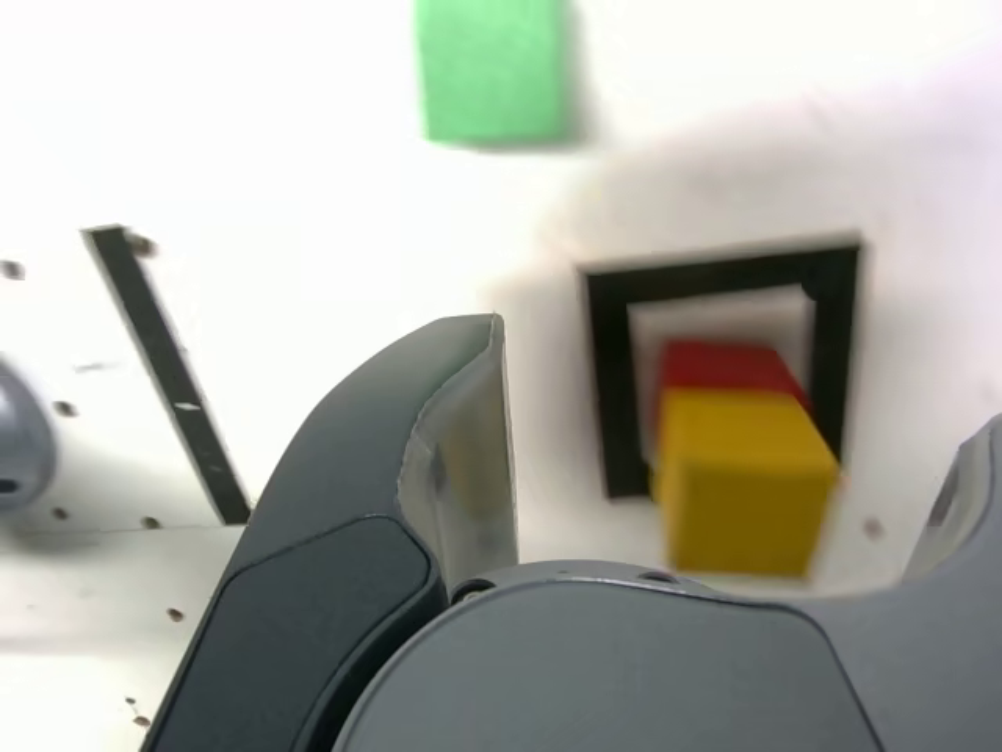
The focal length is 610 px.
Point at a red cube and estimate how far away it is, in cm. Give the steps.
Pixel: (725, 368)
Edges: (663, 363), (796, 380)
Span in pixels = √((796 - 663)² + (380 - 363)²) = 134 px
Real span ≈ 4.4 cm
Depth = focal length × real span / span in pixels = 610 × 4.4 / 134 = 20.0 cm
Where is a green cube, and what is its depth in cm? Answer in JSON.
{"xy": [490, 68], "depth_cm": 16.0}
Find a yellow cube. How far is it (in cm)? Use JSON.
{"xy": [741, 481], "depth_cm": 16.5}
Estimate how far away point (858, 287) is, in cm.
21.4
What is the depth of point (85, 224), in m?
0.238
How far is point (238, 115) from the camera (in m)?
0.212
